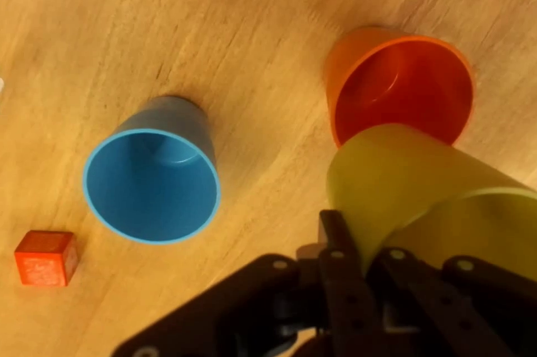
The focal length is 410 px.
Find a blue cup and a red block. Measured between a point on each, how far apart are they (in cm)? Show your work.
Blue cup: pixel (150, 177), depth: about 29.5 cm
Red block: pixel (46, 251), depth: about 32.6 cm
Difference in the image plane: about 10.9 cm
Depth difference = 32.6 - 29.5 = 3.1 cm
Distance = sqrt(difference in the image plane^2 + depth difference^2) = sqrt(10.9^2 + 3.1^2) = 11.3 cm
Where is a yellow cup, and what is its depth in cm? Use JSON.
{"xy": [424, 201], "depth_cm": 13.2}
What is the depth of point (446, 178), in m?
0.139
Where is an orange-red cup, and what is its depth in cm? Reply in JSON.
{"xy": [397, 73], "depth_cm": 28.4}
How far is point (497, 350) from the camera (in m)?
0.078
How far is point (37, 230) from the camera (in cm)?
34.5
